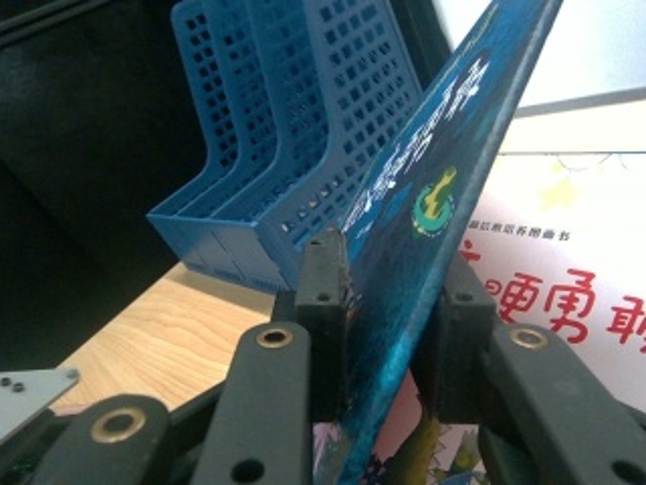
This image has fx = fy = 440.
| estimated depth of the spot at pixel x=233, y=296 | 47.1 centimeters. |
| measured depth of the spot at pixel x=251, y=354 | 6.8 centimeters. |
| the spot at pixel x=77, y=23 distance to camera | 112.0 centimeters. |
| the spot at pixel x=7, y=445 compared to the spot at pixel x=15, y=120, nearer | The spot at pixel x=7, y=445. |
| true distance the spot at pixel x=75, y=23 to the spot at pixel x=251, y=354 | 134.2 centimeters. |
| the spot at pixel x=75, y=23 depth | 111.8 centimeters. |
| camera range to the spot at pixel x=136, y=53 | 121.0 centimeters. |
